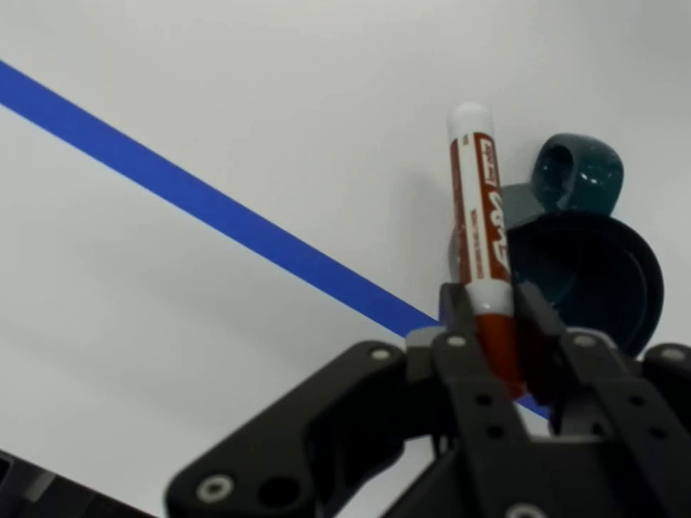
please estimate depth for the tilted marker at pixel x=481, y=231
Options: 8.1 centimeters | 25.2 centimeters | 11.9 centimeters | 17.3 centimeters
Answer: 17.3 centimeters
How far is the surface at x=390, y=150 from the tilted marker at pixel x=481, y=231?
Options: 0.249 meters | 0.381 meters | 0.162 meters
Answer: 0.162 meters
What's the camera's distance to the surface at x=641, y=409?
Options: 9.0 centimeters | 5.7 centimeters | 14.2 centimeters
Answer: 9.0 centimeters
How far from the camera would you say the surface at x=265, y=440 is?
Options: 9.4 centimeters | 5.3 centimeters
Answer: 9.4 centimeters
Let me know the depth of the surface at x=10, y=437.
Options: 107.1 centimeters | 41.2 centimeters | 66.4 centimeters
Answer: 41.2 centimeters
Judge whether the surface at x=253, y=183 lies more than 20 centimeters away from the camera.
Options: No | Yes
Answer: Yes
